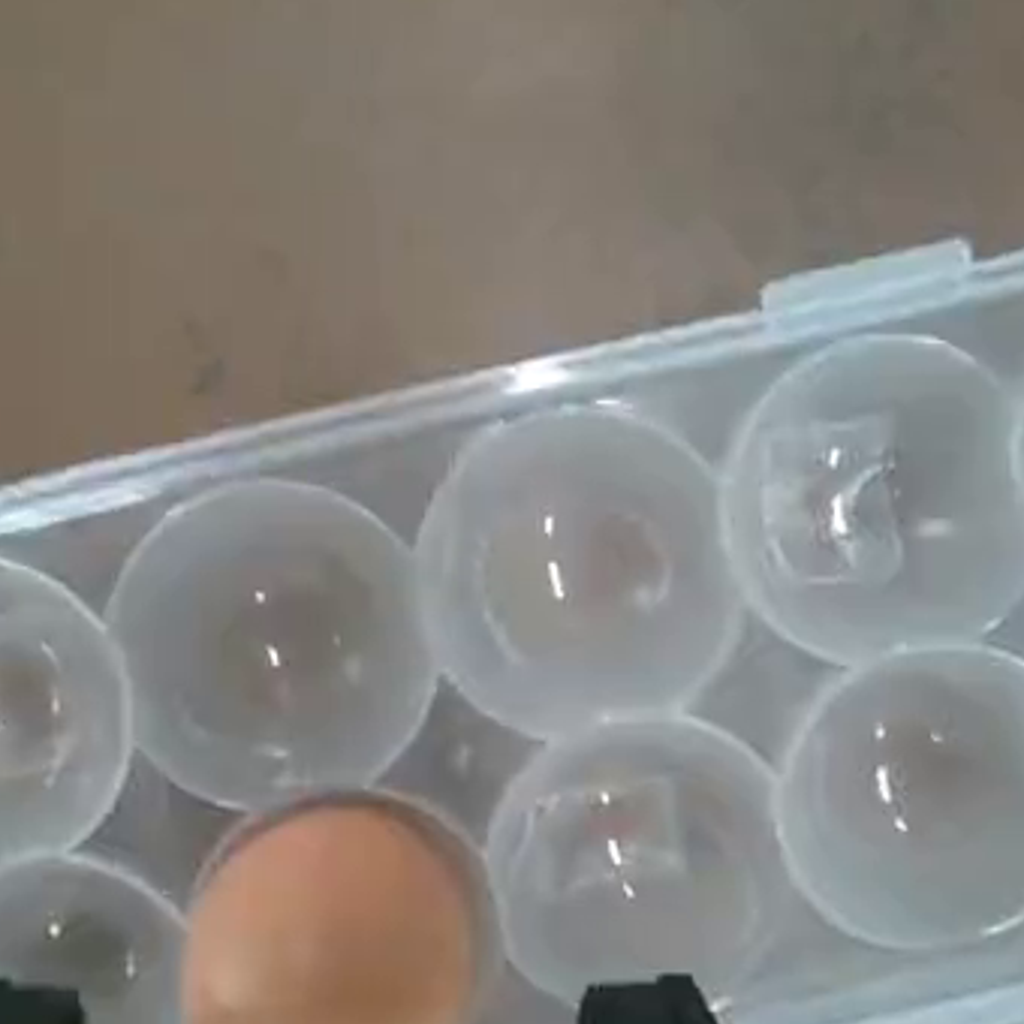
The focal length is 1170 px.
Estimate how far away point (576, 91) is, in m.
0.20
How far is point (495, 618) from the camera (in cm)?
18.3
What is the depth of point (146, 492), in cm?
17.0
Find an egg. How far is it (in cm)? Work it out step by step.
Pixel: (332, 929)
Edge pixels: (185, 963), (477, 963)
Size in the image = 477 − 185 = 292 px
Actual size ≈ 4.5 cm
Distance = focal length × actual size / size in the image = 1170 × 4.5 / 292 = 18.0 cm
